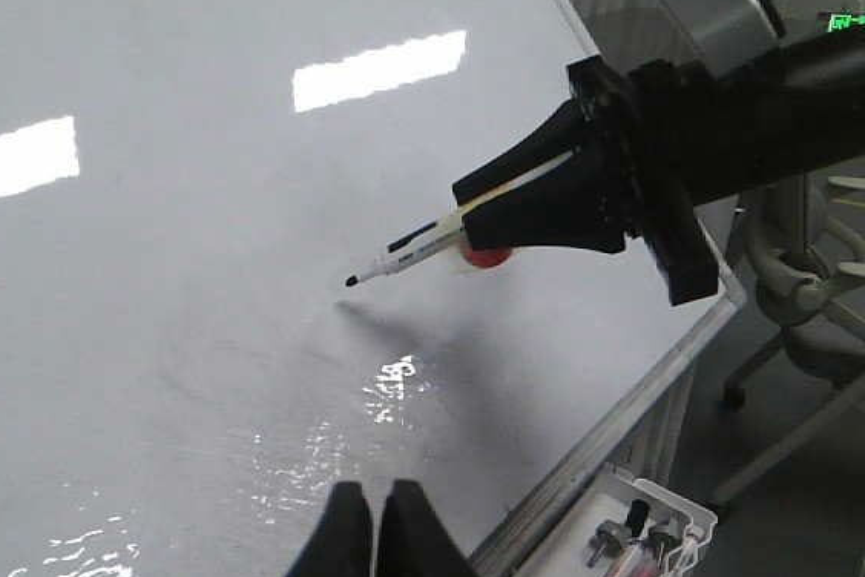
[INFO] TCP lateral offset to the board at <115, 338>: left: 10.7 centimeters
[INFO] fingertip plane to the marker at <413, 253>: 26.7 centimeters
[INFO] sideways alignment to the marker at <413, 253>: right: 2.3 centimeters
[INFO] fingertips to the board at <115, 338> along approach axis: 20.4 centimeters
